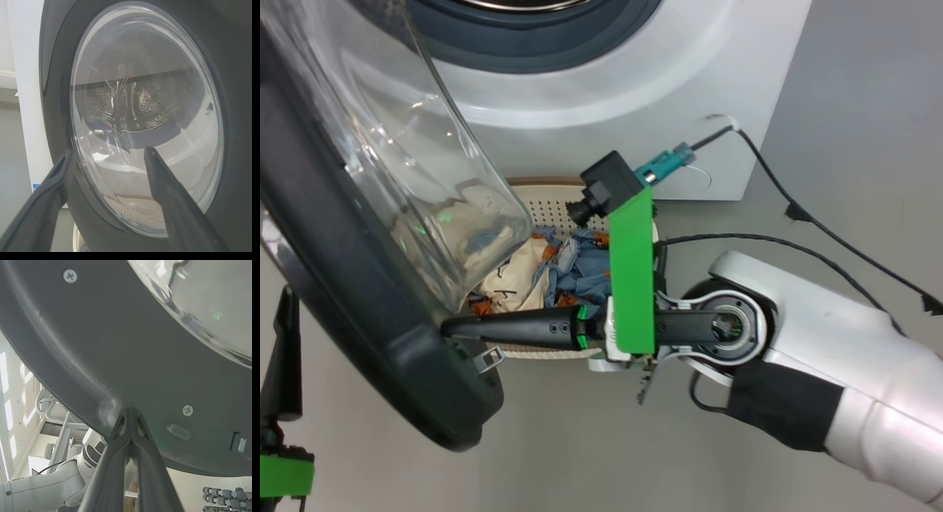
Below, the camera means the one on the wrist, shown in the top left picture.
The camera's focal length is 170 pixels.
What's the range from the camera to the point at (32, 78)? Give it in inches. 14.3
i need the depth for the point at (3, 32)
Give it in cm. 91.8
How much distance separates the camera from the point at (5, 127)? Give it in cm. 93.4
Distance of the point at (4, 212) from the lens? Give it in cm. 54.9
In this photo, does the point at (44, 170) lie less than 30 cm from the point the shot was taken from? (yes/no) No
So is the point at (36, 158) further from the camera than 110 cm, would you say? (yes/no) No
